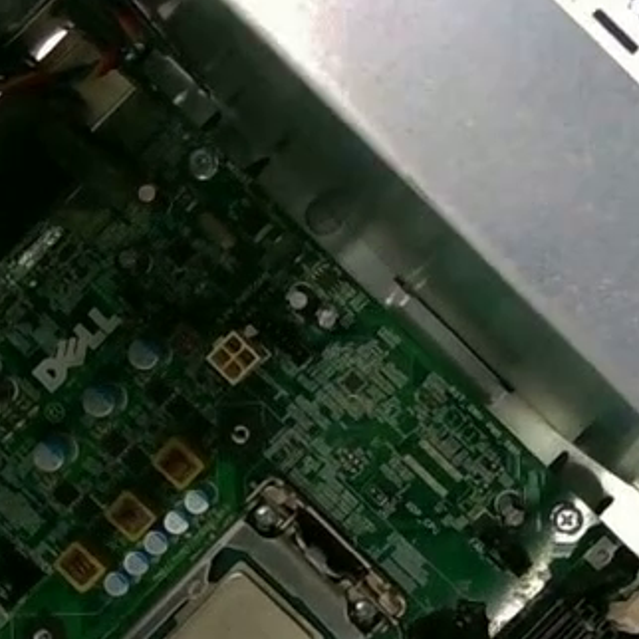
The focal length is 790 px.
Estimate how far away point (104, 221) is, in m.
0.204
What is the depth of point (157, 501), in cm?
20.4
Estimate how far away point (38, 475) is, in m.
0.206
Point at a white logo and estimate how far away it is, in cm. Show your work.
Position in the image: (72, 350)
Endpoints: (41, 382), (106, 317)
Apparent size = sqrt((106 - 41)^2 + (382 - 317)^2) = 92 px
Physical size ≈ 2.4 cm
Distance = focal length * physical size / apparent size = 790 * 2.4 / 92 = 20.6 cm
